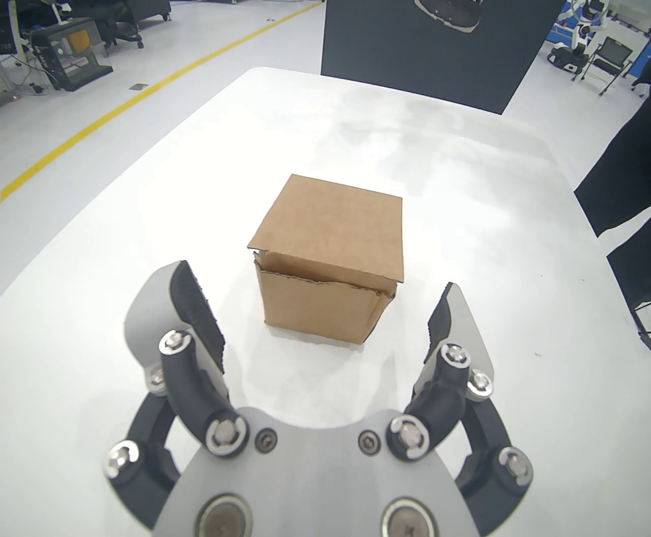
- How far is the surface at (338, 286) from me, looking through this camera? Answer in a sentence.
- The distance between the lens and the surface at (338, 286) is 0.131m.
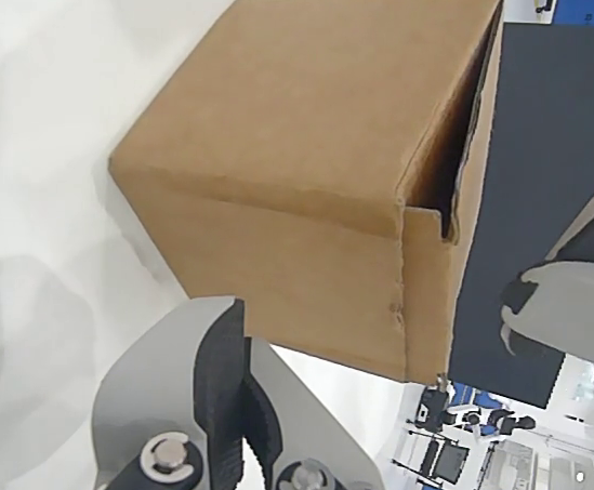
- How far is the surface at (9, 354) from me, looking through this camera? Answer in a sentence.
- The distance between the lens and the surface at (9, 354) is 0.115m.
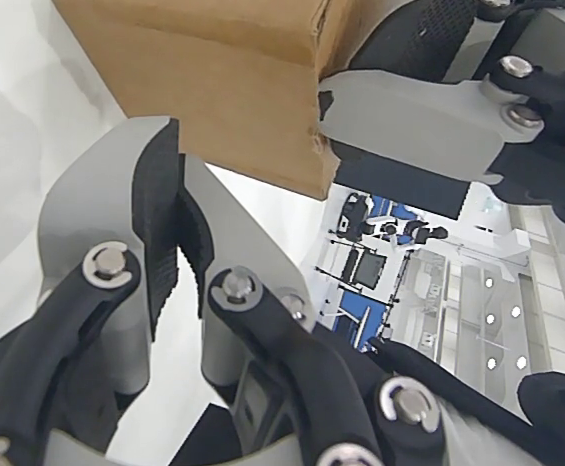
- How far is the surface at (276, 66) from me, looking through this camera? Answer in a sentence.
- The distance between the lens and the surface at (276, 66) is 0.116m.
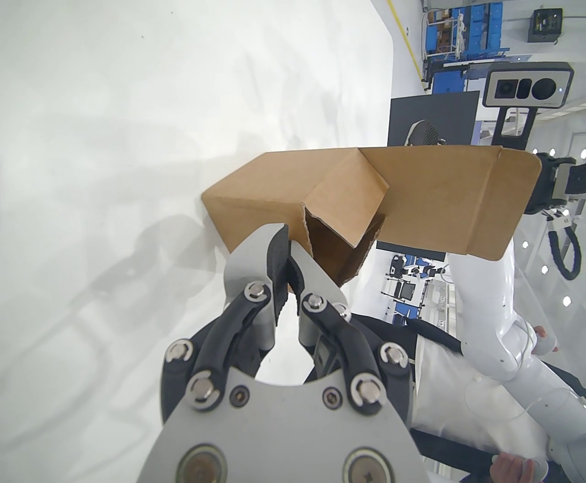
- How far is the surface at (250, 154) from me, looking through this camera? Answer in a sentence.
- The distance between the lens and the surface at (250, 154) is 0.176m.
